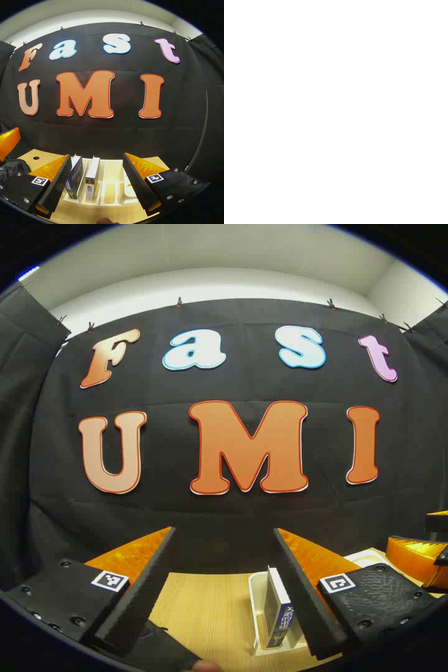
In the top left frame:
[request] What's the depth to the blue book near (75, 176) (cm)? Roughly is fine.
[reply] 28
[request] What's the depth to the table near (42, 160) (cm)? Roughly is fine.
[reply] 55
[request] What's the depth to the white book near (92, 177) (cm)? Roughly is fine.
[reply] 23
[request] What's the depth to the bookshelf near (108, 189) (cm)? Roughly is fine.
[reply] 36
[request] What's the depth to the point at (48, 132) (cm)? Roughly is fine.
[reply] 64
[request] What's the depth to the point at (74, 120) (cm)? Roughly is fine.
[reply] 61
